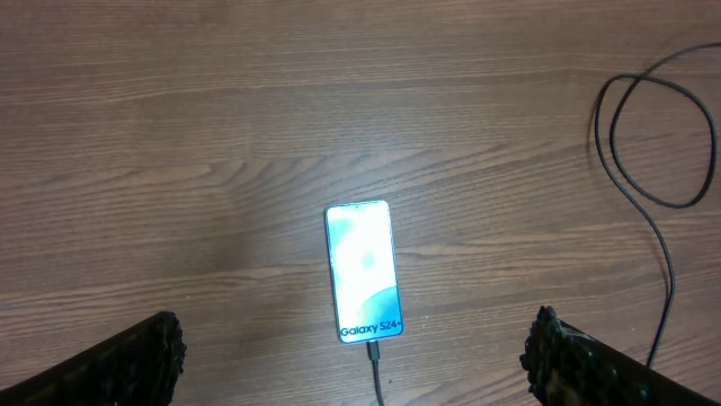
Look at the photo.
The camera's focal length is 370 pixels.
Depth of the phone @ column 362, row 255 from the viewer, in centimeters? 42.7 centimeters from the camera.
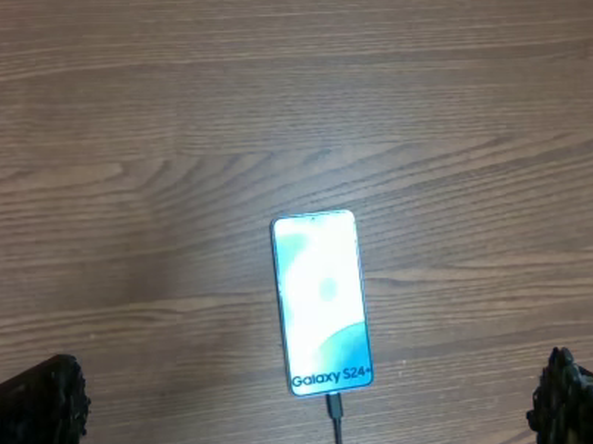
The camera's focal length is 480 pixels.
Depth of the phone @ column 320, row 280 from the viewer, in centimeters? 42.8 centimeters from the camera.
